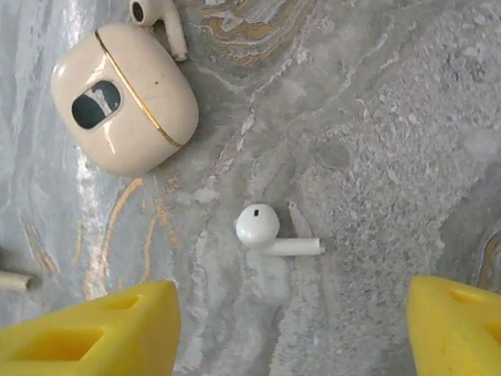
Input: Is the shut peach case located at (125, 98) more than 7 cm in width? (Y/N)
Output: N
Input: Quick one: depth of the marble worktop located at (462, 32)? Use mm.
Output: 163 mm.
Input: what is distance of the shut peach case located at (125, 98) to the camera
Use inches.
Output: Approximately 5.8 in.
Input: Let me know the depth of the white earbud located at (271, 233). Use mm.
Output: About 159 mm.
